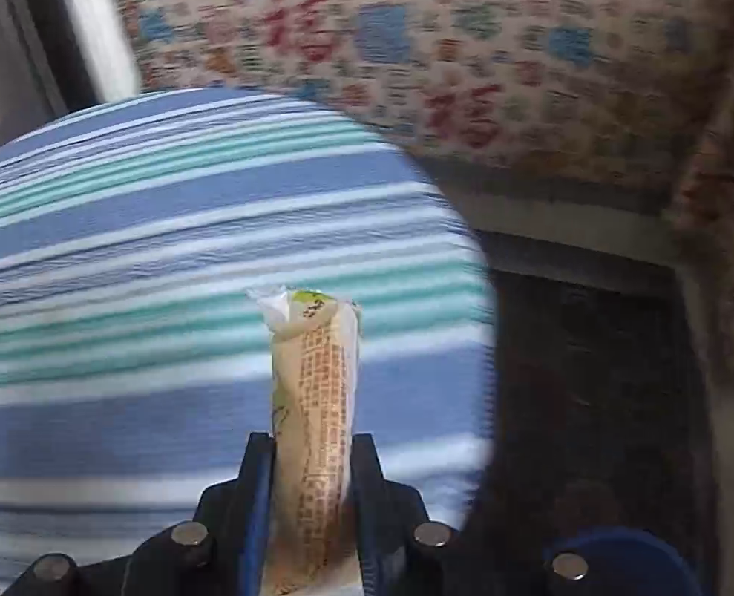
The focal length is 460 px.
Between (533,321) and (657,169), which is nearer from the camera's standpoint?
(657,169)

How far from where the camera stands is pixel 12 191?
36.8cm

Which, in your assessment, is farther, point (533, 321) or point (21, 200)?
point (533, 321)

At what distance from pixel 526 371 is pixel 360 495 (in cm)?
74.0

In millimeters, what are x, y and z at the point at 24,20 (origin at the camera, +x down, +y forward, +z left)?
(-491, 502, 552)

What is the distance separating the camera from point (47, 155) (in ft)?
1.35

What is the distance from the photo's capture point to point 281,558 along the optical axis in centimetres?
9.2

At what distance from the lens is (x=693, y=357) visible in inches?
28.11

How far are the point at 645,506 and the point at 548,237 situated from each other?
0.52 m

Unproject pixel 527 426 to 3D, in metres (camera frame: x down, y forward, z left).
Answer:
(0.207, 0.706, -0.270)

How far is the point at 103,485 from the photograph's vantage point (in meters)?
0.19

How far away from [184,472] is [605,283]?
0.92 meters

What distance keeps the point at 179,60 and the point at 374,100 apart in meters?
0.32

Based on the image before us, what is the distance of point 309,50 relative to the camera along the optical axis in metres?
0.60

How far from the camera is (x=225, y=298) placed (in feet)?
0.91

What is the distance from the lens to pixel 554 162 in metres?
0.68

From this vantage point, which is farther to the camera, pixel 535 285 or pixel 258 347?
pixel 535 285

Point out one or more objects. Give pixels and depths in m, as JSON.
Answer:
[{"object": "long tan wrapper", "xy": [313, 429], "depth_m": 0.107}]
